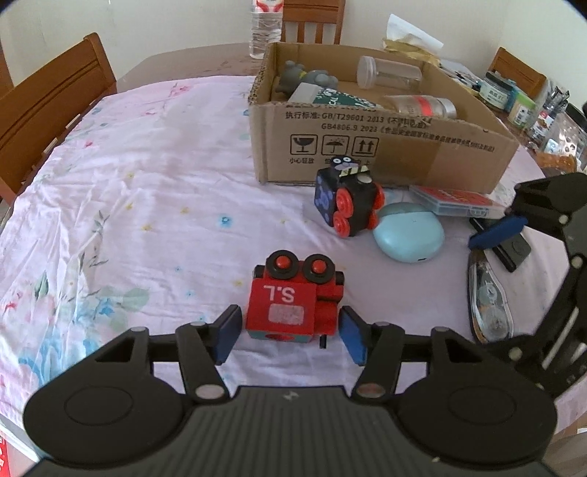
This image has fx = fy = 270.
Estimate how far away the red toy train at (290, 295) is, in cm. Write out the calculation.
Actual span ~ 4.9 cm
Edge pixels: (251, 290), (337, 303)
Span in pixels = sqrt((337 - 251)**2 + (303 - 290)**2) = 87 px
Depth = focal length * actual span / span in pixels = 270 * 4.9 / 87 = 15.2 cm
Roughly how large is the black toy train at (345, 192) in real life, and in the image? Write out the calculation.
Actual span ~ 5.4 cm
Edge pixels: (327, 167), (371, 229)
Span in pixels = sqrt((371 - 327)**2 + (229 - 167)**2) = 76 px
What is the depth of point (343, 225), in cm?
18.0
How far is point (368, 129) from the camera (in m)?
0.181
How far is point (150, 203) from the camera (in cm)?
21.0
